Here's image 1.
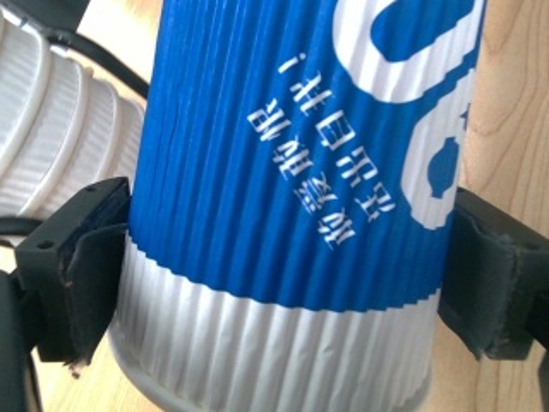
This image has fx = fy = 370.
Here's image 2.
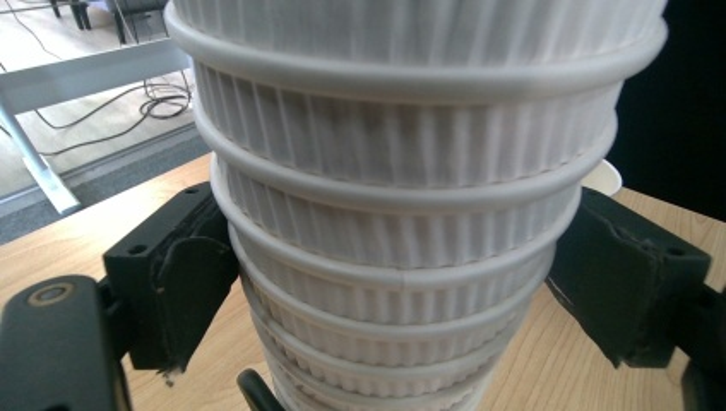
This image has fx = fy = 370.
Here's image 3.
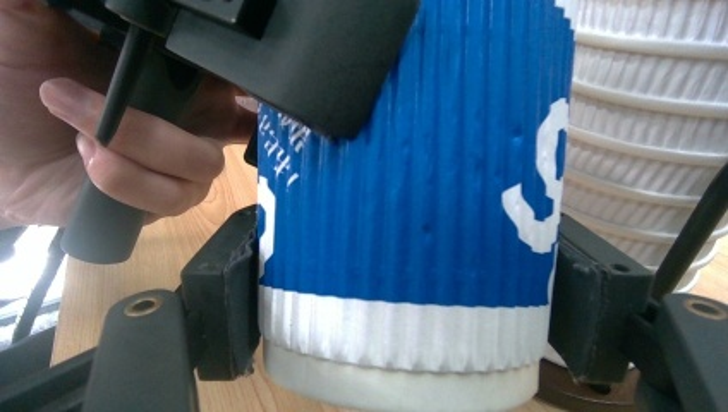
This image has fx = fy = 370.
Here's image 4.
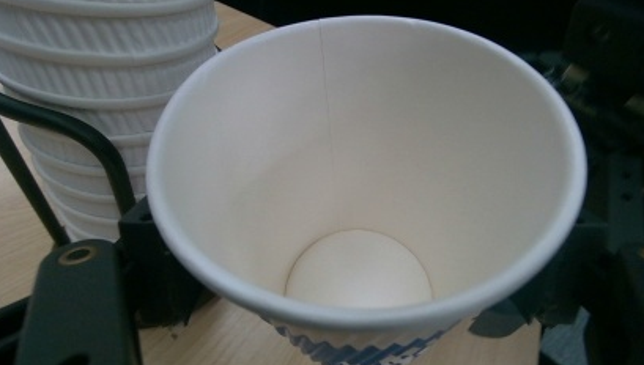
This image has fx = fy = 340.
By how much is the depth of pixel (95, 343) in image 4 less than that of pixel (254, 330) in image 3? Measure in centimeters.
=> 2.7 cm.
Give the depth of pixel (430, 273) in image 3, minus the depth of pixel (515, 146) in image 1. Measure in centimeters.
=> -9.9 cm.
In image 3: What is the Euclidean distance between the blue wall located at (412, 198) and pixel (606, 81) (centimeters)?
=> 9.7 cm.
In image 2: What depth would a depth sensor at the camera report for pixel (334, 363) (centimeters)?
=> 7.3 cm.
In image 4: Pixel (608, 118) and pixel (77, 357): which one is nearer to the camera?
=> Pixel (77, 357).
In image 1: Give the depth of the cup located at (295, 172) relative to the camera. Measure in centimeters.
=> 4.8 cm.
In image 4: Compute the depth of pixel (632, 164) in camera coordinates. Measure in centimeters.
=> 12.3 cm.
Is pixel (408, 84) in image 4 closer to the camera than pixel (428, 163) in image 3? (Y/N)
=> N.
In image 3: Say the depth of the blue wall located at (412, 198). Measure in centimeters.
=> 5.9 cm.
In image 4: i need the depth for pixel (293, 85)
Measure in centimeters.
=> 9.0 cm.
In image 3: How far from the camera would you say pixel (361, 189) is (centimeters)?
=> 6.1 cm.
